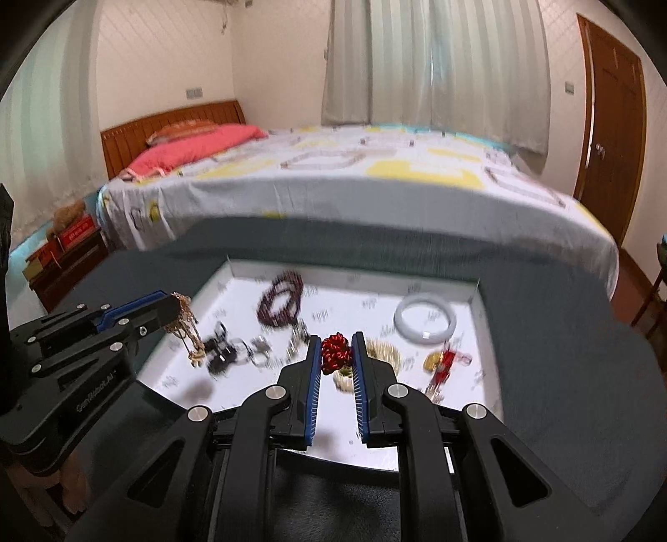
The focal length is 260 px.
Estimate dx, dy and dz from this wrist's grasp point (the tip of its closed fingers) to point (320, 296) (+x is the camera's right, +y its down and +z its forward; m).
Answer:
(-0.020, -0.016, 0.178)

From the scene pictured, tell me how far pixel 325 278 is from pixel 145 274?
1.141 feet

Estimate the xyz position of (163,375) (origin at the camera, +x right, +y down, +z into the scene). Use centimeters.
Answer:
(-18.6, 10.3, 21.5)

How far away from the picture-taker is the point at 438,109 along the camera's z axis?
1335mm

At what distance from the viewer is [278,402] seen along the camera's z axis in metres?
0.07

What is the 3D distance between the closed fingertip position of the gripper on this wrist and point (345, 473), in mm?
110

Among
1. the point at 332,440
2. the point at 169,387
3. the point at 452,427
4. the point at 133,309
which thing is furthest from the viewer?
the point at 169,387

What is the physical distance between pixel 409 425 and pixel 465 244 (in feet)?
1.38

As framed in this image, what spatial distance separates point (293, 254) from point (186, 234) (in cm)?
31.6

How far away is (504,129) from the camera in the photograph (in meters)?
1.21

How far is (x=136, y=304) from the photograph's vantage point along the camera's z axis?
4.87 inches

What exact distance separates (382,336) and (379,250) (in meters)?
0.19

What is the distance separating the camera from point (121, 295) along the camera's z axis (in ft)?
1.08

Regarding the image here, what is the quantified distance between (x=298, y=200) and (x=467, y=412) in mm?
538

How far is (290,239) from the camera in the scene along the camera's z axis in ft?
1.49

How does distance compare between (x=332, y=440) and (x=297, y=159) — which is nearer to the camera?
(x=332, y=440)

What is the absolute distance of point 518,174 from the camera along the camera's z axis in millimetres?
635

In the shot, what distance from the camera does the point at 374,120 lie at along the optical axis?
60.33 inches

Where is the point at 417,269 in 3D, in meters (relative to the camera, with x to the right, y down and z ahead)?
(0.119, -0.015, 0.364)

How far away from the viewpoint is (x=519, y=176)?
590mm

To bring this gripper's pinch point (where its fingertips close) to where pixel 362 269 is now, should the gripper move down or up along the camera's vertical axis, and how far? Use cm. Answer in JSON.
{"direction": "up", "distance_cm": 4.8}

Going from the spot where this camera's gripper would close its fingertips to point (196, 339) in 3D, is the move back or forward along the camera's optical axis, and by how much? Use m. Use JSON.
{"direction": "forward", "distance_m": 0.029}

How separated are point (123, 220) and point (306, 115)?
1554mm

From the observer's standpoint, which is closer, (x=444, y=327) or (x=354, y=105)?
(x=444, y=327)

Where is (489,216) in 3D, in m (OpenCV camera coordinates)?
(0.288, -0.119, 0.410)

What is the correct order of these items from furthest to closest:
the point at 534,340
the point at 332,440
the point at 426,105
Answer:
1. the point at 426,105
2. the point at 534,340
3. the point at 332,440

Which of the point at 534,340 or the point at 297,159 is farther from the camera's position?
the point at 297,159
